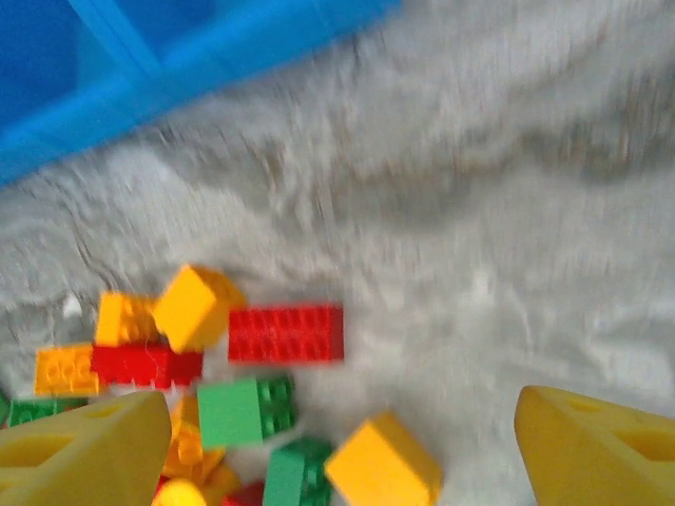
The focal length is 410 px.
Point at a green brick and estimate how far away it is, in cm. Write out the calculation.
Pixel: (244, 411)
Edge pixels: (199, 419), (295, 404)
Apparent size = sqrt((295 - 199)**2 + (419 - 404)**2) = 97 px
Real size ~ 5.1 cm
Depth = focal length * real size / apparent size = 410 * 5.1 / 97 = 21.6 cm
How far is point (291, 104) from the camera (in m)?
0.270
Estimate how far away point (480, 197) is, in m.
0.212
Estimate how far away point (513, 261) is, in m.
0.200
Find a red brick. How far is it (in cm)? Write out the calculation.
Pixel: (286, 332)
Edge pixels: (228, 338), (343, 333)
Apparent size = sqrt((343 - 228)**2 + (338 - 333)**2) = 115 px
Real size ~ 6.5 cm
Depth = focal length * real size / apparent size = 410 * 6.5 / 115 = 23.2 cm
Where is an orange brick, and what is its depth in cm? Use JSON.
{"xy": [383, 461], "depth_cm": 17.8}
